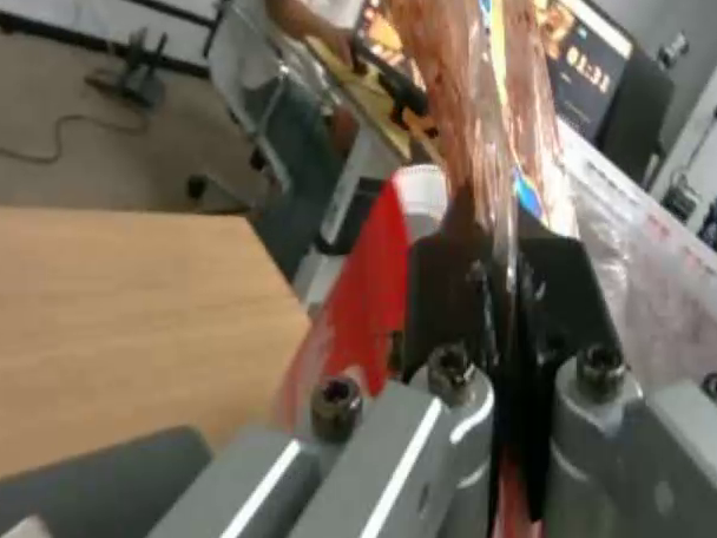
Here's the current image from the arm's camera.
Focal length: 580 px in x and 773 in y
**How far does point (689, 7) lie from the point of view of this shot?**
4.738 meters

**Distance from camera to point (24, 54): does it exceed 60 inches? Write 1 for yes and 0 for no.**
1

